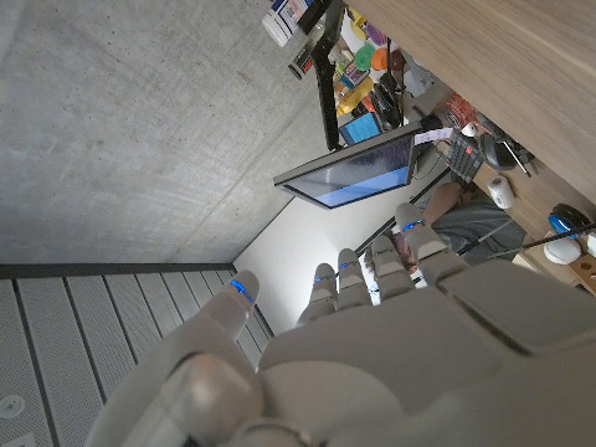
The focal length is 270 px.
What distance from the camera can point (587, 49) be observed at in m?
0.246

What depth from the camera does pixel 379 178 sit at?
987 mm

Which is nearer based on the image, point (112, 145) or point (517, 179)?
point (517, 179)

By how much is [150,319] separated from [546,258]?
184.7cm

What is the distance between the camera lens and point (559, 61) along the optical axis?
275mm

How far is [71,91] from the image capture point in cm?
92.6

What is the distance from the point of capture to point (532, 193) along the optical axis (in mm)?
802

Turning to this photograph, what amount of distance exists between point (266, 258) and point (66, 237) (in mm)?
1526

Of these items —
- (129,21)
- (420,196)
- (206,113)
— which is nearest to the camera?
(129,21)

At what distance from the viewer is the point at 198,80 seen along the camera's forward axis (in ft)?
3.918

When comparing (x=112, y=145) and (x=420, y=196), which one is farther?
(x=420, y=196)

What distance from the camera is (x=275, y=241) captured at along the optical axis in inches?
100.34

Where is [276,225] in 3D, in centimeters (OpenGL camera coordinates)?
(-21.0, -2.0, -256.5)

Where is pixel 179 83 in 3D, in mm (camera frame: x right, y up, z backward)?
(-499, 535, -1152)

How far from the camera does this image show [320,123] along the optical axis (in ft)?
6.614

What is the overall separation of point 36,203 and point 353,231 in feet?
6.325

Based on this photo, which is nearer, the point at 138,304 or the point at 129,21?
the point at 129,21

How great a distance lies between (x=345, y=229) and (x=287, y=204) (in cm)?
60.4

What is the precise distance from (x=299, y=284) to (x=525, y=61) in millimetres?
2181

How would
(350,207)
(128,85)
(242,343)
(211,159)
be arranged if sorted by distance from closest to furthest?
1. (128,85)
2. (211,159)
3. (242,343)
4. (350,207)

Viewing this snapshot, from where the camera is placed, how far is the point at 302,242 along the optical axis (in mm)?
2424

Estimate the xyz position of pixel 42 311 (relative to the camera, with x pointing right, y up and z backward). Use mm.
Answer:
(-1186, -374, -1201)

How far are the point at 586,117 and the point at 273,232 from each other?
7.683 ft
